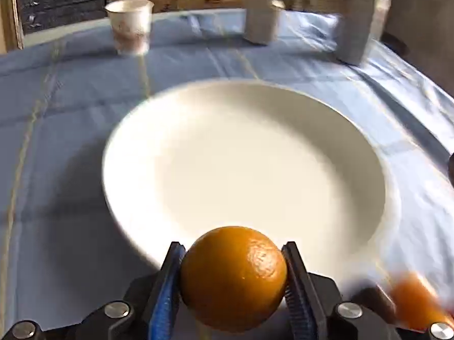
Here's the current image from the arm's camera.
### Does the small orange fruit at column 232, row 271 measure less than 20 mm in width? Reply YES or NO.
NO.

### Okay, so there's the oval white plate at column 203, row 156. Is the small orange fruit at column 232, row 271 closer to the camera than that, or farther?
Closer.

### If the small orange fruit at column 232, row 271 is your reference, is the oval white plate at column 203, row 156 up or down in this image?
Up.

